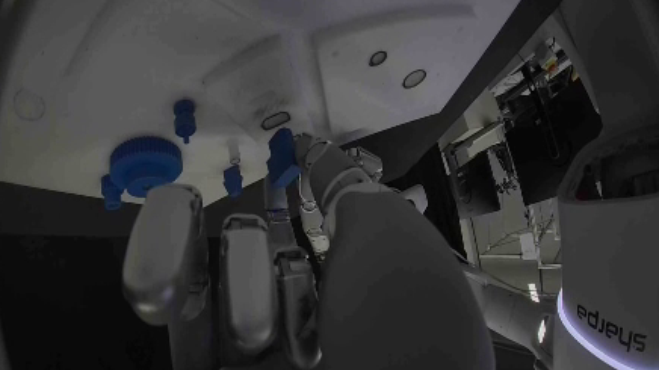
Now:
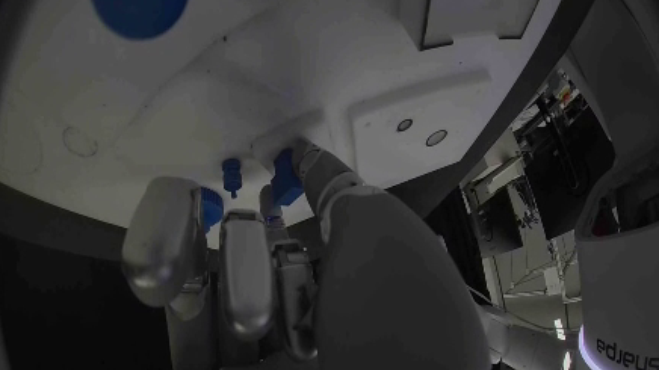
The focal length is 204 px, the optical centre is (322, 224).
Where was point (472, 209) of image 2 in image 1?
[451, 170]
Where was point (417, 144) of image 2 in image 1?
[393, 84]
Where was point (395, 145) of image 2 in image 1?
[367, 83]
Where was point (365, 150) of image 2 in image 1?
[333, 86]
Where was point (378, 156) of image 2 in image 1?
[349, 95]
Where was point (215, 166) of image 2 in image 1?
[165, 110]
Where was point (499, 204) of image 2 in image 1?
[478, 167]
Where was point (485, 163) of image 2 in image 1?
[466, 125]
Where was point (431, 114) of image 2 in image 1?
[408, 47]
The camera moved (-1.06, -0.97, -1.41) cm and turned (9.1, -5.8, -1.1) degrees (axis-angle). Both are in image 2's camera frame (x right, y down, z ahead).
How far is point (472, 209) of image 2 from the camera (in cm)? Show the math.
Same point in image 1: (451, 170)
Lens distortion: too large to triangulate
Depth by eye ~ 135.1 cm
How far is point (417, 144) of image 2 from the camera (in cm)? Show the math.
Same point in image 1: (393, 84)
Lens distortion: too large to triangulate
Depth by eye ~ 16.8 cm
